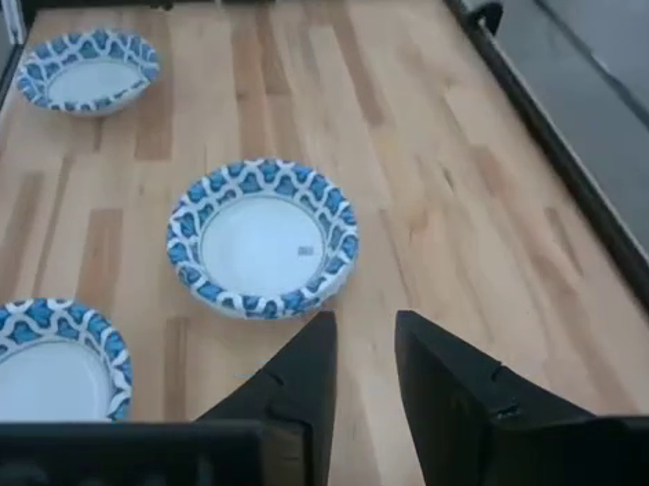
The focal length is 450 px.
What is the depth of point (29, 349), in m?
0.403
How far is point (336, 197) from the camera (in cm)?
46.1
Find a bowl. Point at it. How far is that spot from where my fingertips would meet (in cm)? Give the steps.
Where the fingertips would meet: pixel (365, 325), depth ≈ 10.9 cm
Bowl: pixel (87, 73), depth ≈ 64.5 cm
Ahead = object depth - fingertip depth = 64.5 - 10.9 = 53.6 cm
Right of the fingertips ≈ -35.3 cm
Down from the fingertips ≈ -27.6 cm
Total distance = sqrt(ahead^2 + right^2 + down^2) = sqrt(53.6^2 + (-35.3)^2 + (-27.6)^2) = 69.9 cm
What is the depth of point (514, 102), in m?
0.657
